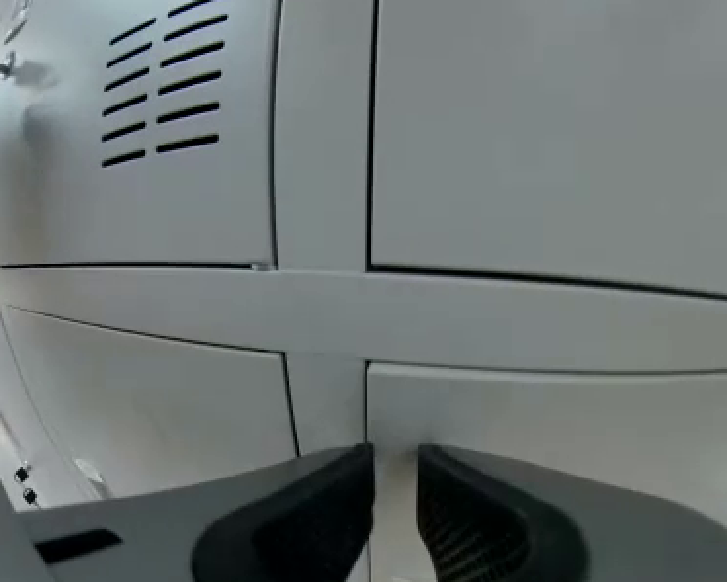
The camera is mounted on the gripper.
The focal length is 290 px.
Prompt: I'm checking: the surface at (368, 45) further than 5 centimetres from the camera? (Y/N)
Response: Y

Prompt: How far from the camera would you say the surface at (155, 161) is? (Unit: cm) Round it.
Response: Around 10 centimetres

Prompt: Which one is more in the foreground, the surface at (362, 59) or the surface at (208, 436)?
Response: The surface at (362, 59)

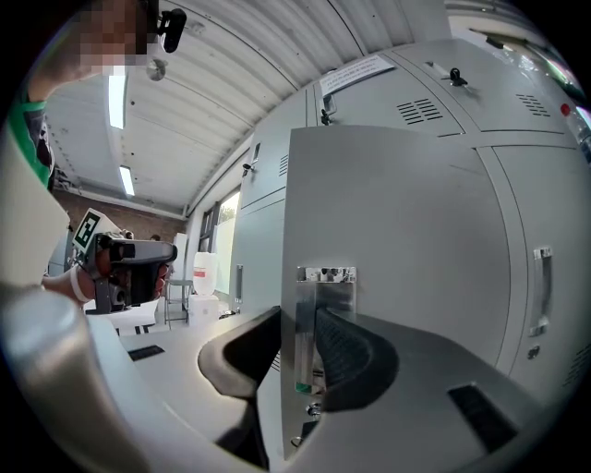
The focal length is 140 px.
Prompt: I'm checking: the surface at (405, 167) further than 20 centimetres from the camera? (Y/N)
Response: N

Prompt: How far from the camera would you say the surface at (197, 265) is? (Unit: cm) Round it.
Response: Around 133 centimetres

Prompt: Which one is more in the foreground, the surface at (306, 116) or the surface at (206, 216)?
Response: The surface at (306, 116)

